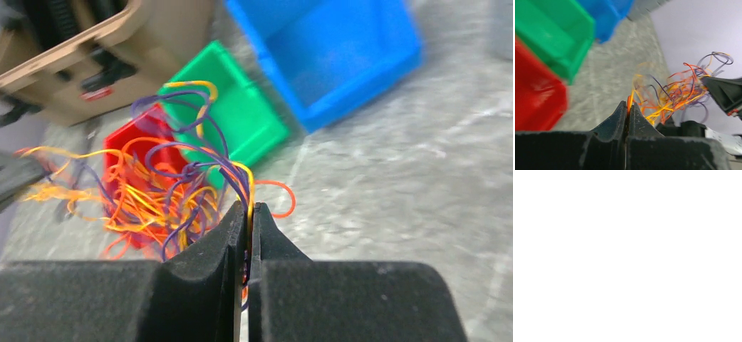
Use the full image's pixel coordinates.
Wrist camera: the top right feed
Operator: Quick one: the surface at (624, 88) or the surface at (595, 79), which is farther out from the camera?
Robot: surface at (624, 88)
Operator: Quick one: the surface at (553, 85) or the surface at (597, 114), which is farther out from the camera?
Robot: surface at (597, 114)
Operator: Quick one: the surface at (587, 113) or the surface at (694, 151), which is farther out from the camera?
Robot: surface at (587, 113)
Operator: What's the depth of the surface at (518, 51) in this frame, in mm? Leave out the unit.
Robot: 209
Operator: How far is it from the surface at (595, 79) over to the surface at (597, 114), in mm? Leave out the unit.
Robot: 83
